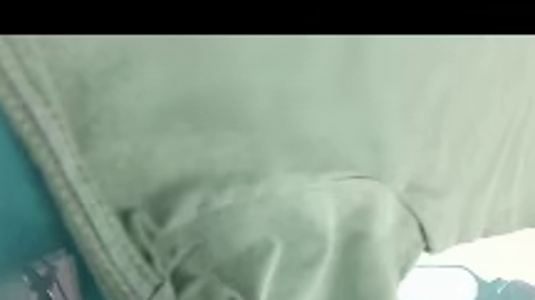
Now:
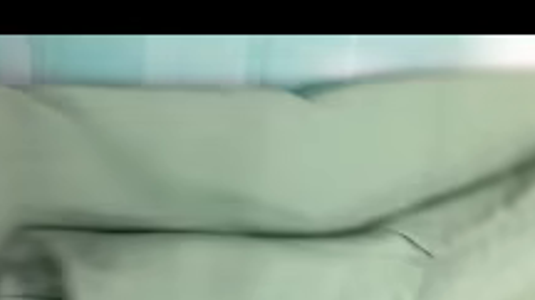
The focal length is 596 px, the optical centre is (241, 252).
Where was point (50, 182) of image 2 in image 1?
out of view
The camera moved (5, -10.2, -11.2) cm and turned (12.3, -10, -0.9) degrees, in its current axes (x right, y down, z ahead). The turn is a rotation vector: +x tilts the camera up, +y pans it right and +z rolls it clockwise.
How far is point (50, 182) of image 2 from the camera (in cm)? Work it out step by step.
Match in image 1: out of view, so can't triangulate
Depth ≈ 27.2 cm
